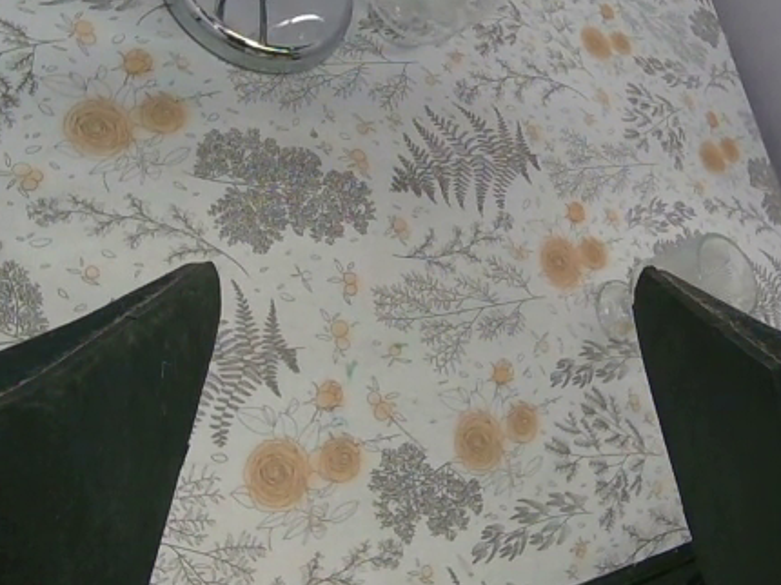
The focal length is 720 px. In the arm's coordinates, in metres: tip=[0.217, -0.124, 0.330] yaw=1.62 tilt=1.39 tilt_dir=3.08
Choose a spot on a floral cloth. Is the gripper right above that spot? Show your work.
Floral cloth: at (425, 447)
Where the gripper would land: (126, 457)
Offset right in the image ≈ 0.186 m
Offset up in the image ≈ 0.022 m
Image right, in the arm's axes = (cos(yaw), sin(yaw)) = (cos(1.62), sin(1.62)) = (-0.049, 0.999)
Image up, in the arm's axes = (-sin(yaw), cos(yaw)) = (-0.999, -0.049)
Move = offset right * image right + offset up * image up = 0.186 * (-0.049, 0.999) + 0.022 * (-0.999, -0.049) = (-0.031, 0.185) m
Target = tip + move = (0.217, -0.124) + (-0.031, 0.185) = (0.186, 0.061) m
Length of the move = sqrt((-0.031)^2 + 0.185^2) = 0.188 m
Lined up (within 0.02 m)? 0.188 >= 0.02, so no
